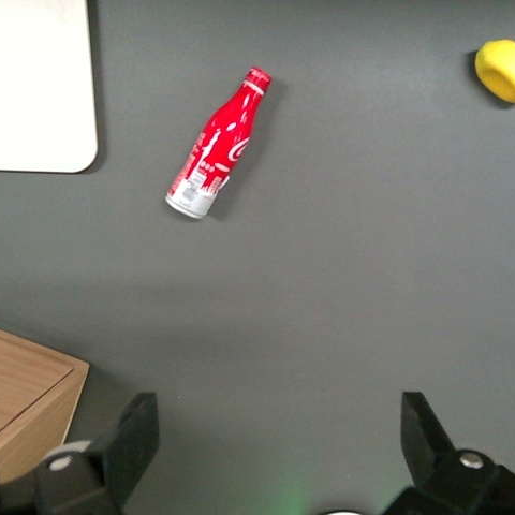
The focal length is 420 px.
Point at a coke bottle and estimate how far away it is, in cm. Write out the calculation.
Position in the image: (218, 146)
Edge pixels: (182, 213), (262, 70)
Apparent size = sqrt((262 - 182)**2 + (213 - 70)**2) = 164 px
Actual size ~ 18.9 cm
Distance = focal length * actual size / apparent size = 420 * 18.9 / 164 = 48.4 cm
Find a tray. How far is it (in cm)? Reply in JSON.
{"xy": [20, 86], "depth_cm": 49.9}
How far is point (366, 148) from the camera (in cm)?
52.0
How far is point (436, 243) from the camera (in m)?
0.547
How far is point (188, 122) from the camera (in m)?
0.512
